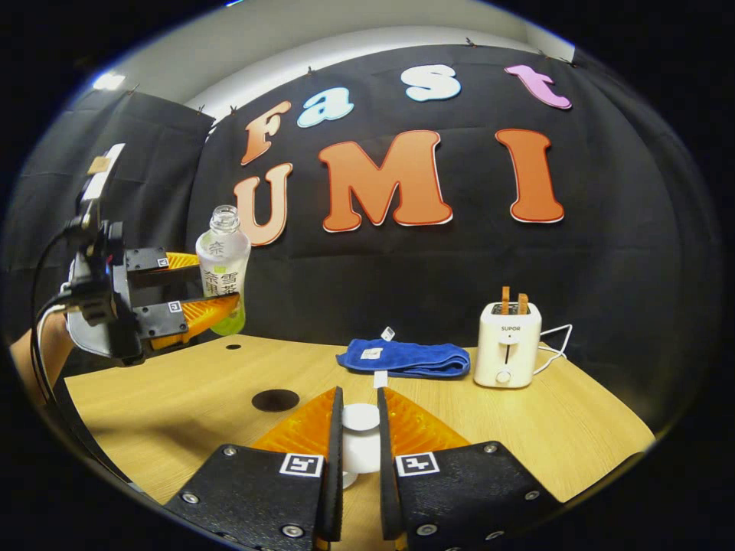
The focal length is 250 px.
(1) Tell me which of the spot at (x=418, y=174) and the spot at (x=531, y=337) sits nearer to the lens. Format: JSON
Solution: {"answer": "spot at (x=531, y=337)"}
(2) Give me the range from the camera to the spot at (x=213, y=122). Measure in cm. Format: JSON
Solution: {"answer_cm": 104.1}
(3) Estimate the distance from the camera to the spot at (x=338, y=145). Measure in cm. Format: JSON
Solution: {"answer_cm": 67.6}
(4) Is the spot at (x=247, y=184) less than 40cm out from the lens? Format: JSON
Solution: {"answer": false}
(5) In the actual world, the spot at (x=213, y=122) is how far from the spot at (x=247, y=184) (cm)? Format: JSON
Solution: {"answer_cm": 89.6}
(6) For this image, determine the depth of the spot at (x=336, y=312). Measure in cm. Format: JSON
Solution: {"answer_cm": 72.2}
